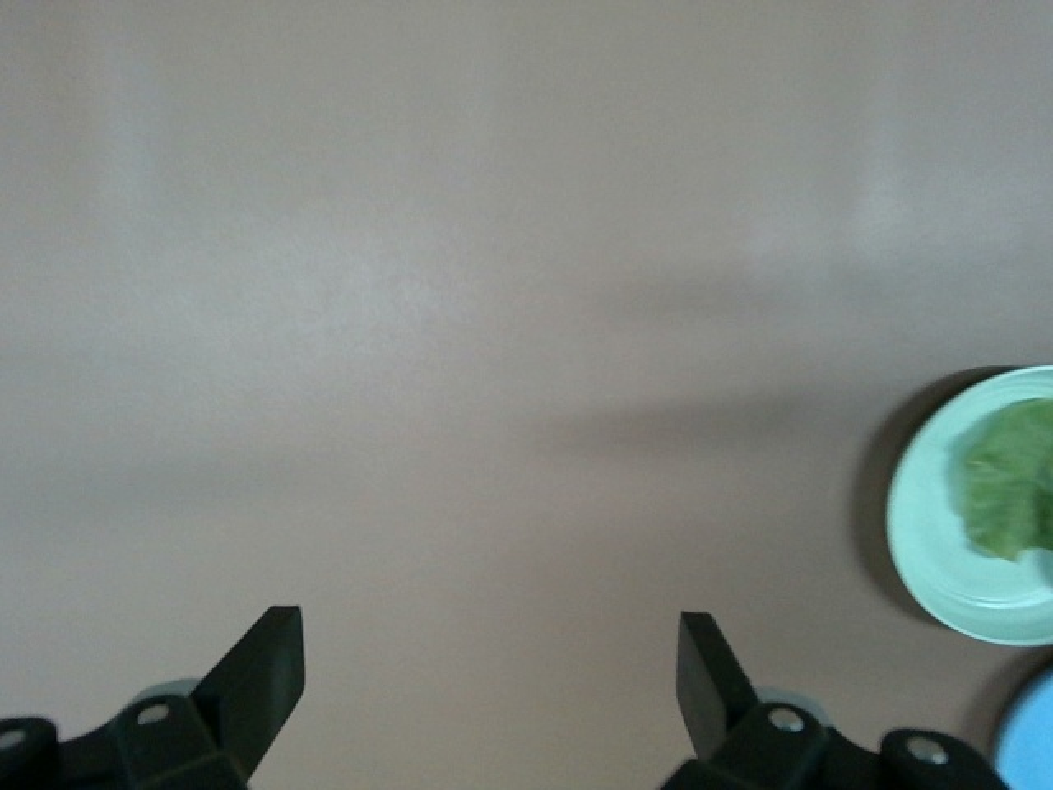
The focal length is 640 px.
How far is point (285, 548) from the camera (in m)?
0.464
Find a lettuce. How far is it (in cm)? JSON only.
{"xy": [1004, 469], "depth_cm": 44.2}
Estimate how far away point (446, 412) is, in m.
0.447
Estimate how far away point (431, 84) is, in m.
0.415
